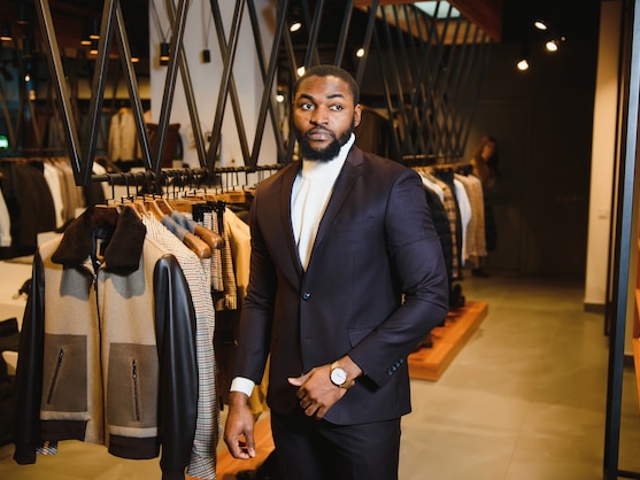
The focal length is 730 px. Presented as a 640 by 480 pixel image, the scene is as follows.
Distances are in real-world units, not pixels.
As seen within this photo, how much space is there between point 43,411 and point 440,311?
147 cm

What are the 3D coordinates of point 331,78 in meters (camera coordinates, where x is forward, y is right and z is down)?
(1.94, 0.03, -0.43)

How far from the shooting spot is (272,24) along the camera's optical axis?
6.44 metres

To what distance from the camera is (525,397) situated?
4.91 meters

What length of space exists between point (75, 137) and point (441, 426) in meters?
2.83

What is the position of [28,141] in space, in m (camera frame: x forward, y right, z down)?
(10.46, -4.20, -1.42)

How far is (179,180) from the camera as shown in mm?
3290

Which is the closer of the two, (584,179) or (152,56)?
(152,56)

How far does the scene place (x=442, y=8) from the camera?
29.1ft

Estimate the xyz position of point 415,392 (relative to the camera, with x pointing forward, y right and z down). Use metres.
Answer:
(5.00, 0.65, 1.04)

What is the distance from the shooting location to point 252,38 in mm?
6074

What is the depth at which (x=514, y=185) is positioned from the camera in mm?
9774

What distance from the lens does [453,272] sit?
577 centimetres

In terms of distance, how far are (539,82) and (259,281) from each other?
8222mm

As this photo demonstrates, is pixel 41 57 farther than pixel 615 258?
Yes

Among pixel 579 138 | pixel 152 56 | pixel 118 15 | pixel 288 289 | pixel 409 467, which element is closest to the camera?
pixel 288 289

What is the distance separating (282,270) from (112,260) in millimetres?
678

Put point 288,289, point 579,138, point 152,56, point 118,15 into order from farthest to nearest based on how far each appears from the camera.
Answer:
point 579,138 > point 152,56 > point 118,15 > point 288,289

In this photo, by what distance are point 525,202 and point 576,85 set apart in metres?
1.61

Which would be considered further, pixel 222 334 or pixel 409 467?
pixel 409 467

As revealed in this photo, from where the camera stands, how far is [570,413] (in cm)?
461

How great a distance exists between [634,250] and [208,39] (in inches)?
154

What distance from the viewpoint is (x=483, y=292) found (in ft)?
28.0
